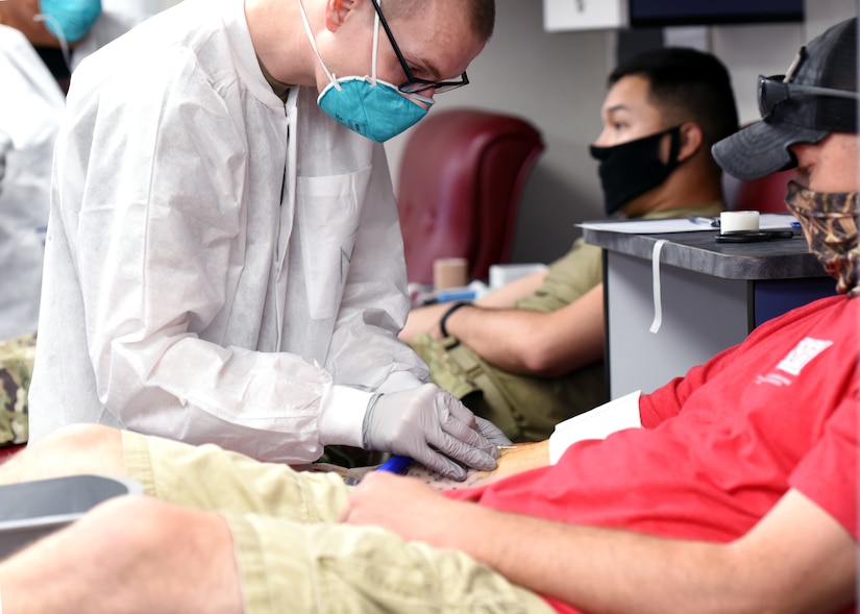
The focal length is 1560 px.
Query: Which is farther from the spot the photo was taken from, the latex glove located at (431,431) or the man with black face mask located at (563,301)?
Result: The man with black face mask
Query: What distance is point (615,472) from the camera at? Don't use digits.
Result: One hundred fifty-eight centimetres
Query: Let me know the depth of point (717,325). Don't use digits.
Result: Two hundred centimetres
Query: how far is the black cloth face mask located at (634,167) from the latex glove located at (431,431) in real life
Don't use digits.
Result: Eighty-seven centimetres
